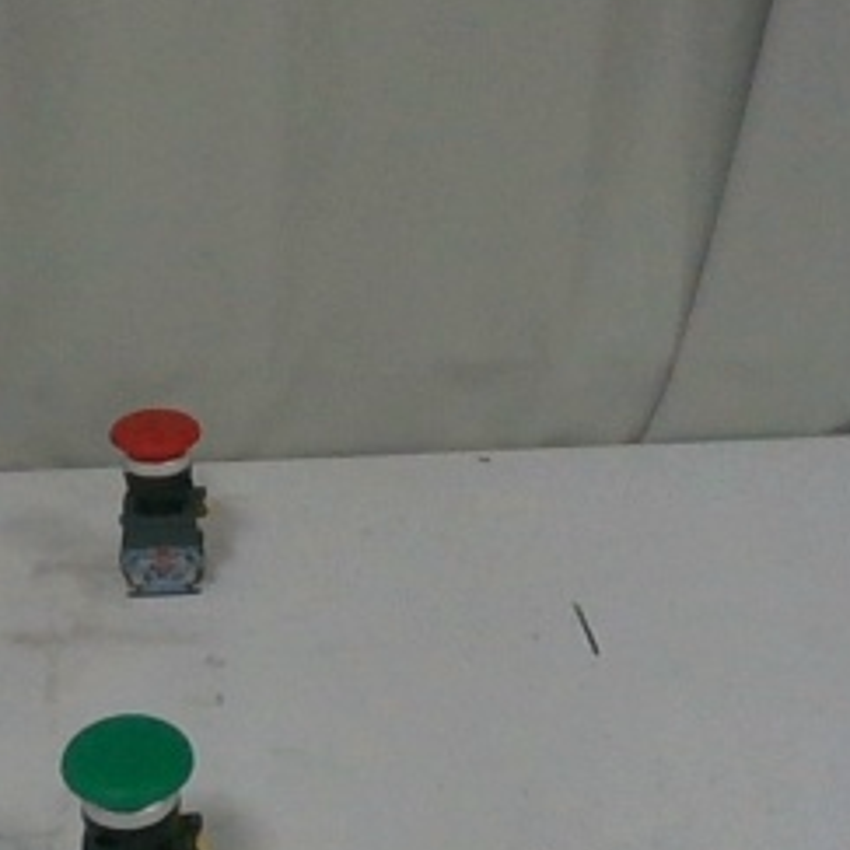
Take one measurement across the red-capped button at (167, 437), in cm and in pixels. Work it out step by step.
True size: about 3.8 cm
Edge pixels: (110, 437), (201, 437)
Size in the image = 201 - 110 = 91 px
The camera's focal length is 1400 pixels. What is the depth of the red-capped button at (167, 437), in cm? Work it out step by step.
Depth = focal length * true size / size in the image = 1400 * 3.8 / 91 = 58.5 cm
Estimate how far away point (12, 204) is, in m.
0.609
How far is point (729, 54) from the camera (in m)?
0.599
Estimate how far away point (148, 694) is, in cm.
55.3
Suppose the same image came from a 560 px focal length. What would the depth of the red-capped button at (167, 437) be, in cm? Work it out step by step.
Depth = focal length * true size / size in the image = 560 * 3.8 / 91 = 23.4 cm
